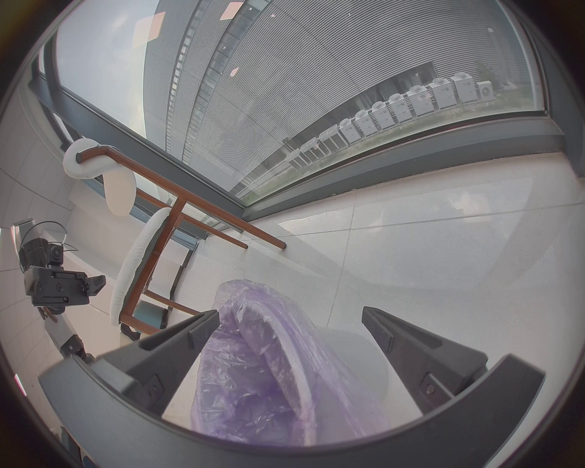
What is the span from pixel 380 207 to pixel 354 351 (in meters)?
0.324

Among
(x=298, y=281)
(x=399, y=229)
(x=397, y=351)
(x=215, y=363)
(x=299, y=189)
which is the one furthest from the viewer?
(x=299, y=189)

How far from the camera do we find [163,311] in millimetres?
2289

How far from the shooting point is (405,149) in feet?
1.001

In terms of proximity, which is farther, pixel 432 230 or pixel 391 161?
pixel 391 161

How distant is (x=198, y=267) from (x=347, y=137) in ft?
6.322

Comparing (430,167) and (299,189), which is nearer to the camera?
(430,167)

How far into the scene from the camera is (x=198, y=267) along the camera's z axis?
1.703m

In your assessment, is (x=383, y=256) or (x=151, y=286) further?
(x=151, y=286)

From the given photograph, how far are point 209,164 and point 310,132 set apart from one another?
0.563 metres

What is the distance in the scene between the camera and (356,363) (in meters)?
0.232

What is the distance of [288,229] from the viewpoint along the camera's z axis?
0.617 meters

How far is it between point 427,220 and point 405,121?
0.244 m

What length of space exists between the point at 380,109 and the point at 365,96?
4.7 centimetres

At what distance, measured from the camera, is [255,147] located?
54.3 cm

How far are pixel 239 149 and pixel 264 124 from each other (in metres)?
0.187

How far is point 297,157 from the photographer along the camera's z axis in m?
0.527

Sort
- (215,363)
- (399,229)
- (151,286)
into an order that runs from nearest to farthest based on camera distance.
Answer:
1. (215,363)
2. (399,229)
3. (151,286)

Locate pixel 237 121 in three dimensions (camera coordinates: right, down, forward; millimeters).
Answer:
(-183, -384, 450)

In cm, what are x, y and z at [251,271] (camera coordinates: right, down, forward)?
(-18.0, 16.5, 68.0)

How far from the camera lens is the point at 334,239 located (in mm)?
424

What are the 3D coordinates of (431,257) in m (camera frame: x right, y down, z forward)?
(0.252, 0.041, 0.225)

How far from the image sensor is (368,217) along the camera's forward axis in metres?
0.373
